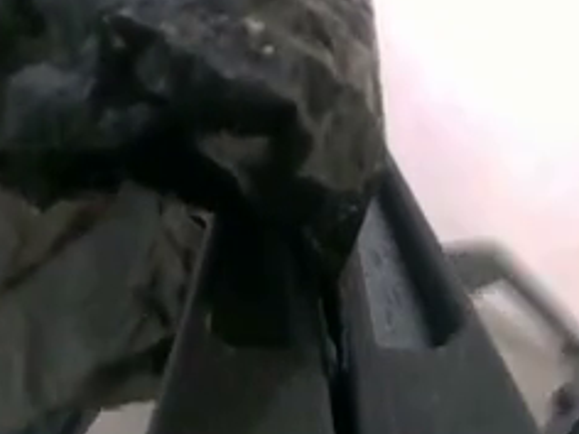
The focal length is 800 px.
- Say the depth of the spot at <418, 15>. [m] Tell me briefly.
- In camera coordinates, the spot at <418, 15> has a depth of 0.923 metres.
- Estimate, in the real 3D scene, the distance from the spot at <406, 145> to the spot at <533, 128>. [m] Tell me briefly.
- Between the spot at <406, 145> and the spot at <533, 128>, the distance is 0.203 metres.
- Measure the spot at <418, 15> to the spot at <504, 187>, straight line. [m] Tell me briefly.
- A string stretched from the spot at <418, 15> to the spot at <504, 187> would measure 0.226 metres.
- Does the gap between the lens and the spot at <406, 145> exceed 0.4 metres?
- Yes
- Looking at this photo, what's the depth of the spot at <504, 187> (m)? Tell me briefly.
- The z-distance from the camera to the spot at <504, 187> is 0.966 metres.
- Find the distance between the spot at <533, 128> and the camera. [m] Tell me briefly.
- The spot at <533, 128> lies at roughly 1.004 metres from the camera.
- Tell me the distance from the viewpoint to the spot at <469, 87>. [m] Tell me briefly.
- Measured from the camera, the spot at <469, 87> is 0.954 metres away.
